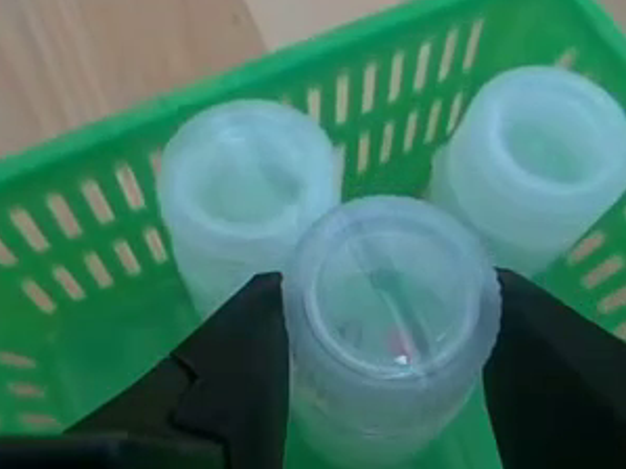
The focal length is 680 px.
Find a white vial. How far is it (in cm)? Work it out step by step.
Location: (250, 179)
Edges: (170, 235), (326, 137)
Apparent span = √((326 − 170)² + (235 − 137)²) = 184 px
Physical span ≈ 3.0 cm
Depth = focal length × physical span / apparent span = 680 × 3.0 / 184 = 11.1 cm
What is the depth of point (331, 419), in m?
0.10
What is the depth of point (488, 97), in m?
0.12
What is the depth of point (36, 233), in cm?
13.2
